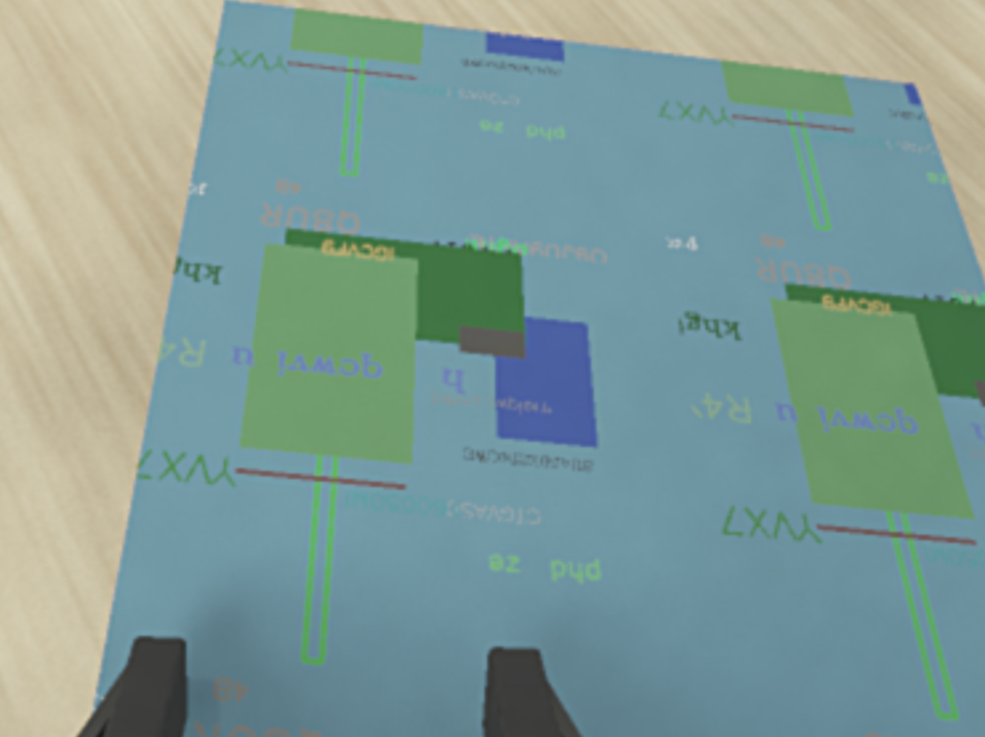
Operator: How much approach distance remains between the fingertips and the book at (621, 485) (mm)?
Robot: About 35 millimetres, forward only.
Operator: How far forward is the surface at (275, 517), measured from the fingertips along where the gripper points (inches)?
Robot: Looks like 1.0 inches.
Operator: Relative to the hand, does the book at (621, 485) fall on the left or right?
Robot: Pretty sure it's right.
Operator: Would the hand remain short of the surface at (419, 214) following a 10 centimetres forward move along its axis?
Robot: Nope
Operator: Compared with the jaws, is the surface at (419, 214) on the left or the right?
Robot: Confirmed: right.
